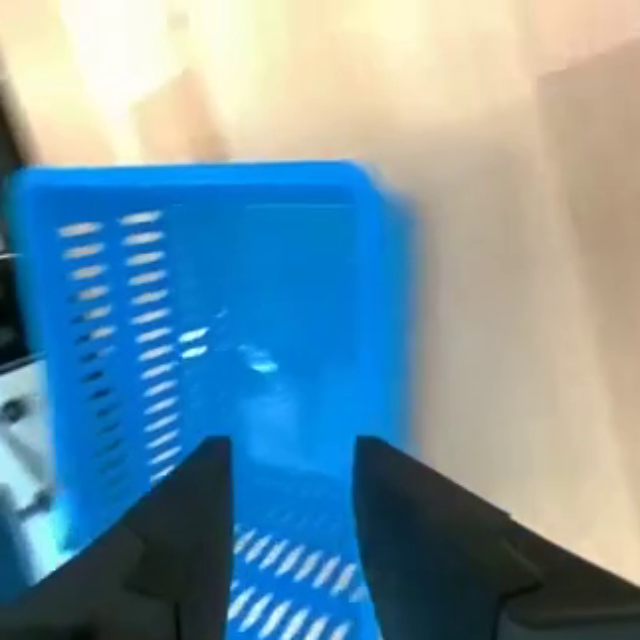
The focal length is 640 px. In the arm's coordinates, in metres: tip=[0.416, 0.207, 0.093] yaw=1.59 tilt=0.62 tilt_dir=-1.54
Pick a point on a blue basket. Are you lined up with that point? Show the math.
Blue basket: at (213, 274)
Spot straight below the gripper: (480, 319)
Gap right in the picture: about -0.096 m
Gap up in the picture: about 0.000 m
Picture right, in the arm's axes = (cos(yaw), sin(yaw)) = (cos(1.59), sin(1.59)) = (-0.019, 1.000)
Picture up, in the arm's axes = (-sin(yaw), cos(yaw)) = (-1.000, -0.019)
Move = gap right * picture right + gap up * picture up = -0.096 * (-0.019, 1.000) + 0.000 * (-1.000, -0.019) = (0.002, -0.096) m
Target = tip + move = (0.416, 0.207) + (0.002, -0.096) = (0.418, 0.111) m
Distance to move = sqrt(0.002^2 + (-0.096)^2) = 0.096 m
Lined up (within 0.02 m)? 0.096 >= 0.02, so no
